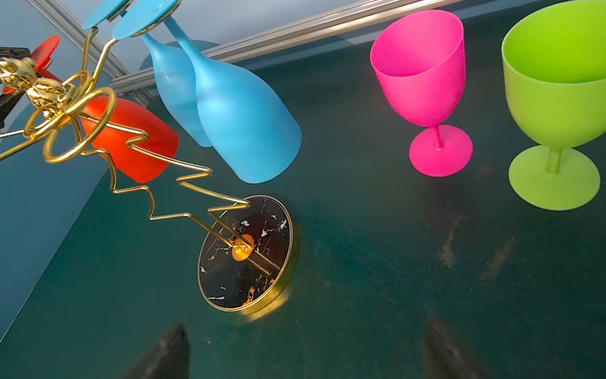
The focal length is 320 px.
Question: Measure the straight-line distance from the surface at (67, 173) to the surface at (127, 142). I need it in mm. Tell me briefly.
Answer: distance from the surface at (67, 173) to the surface at (127, 142) is roughly 657 mm

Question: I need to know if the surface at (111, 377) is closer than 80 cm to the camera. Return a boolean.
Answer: True

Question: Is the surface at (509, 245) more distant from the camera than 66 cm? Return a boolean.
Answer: False

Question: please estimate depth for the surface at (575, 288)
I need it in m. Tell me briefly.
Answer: In this image, the depth of the surface at (575, 288) is roughly 0.29 m.

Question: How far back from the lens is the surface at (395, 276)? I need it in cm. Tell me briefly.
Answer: The surface at (395, 276) lies at roughly 36 cm from the camera.

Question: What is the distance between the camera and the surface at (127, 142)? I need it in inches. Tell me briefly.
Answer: The surface at (127, 142) has a depth from the camera of 11 in.

